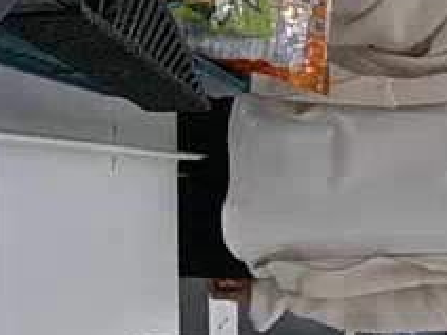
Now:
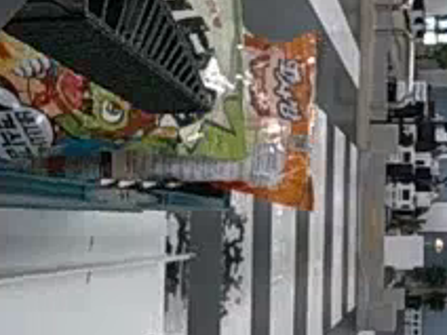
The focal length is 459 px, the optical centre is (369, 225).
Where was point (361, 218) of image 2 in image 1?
hidden
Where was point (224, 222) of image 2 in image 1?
hidden
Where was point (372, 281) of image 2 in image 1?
hidden
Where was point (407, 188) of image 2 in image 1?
hidden
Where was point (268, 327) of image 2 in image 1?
hidden
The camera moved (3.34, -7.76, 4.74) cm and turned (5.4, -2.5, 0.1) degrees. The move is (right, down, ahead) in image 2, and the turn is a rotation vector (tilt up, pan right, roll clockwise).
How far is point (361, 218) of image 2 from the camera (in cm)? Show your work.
In image 1: hidden, so can't triangulate
Depth by eye ≈ 679.3 cm
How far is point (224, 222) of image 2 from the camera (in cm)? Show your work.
In image 1: hidden, so can't triangulate
Depth by eye ≈ 243.0 cm
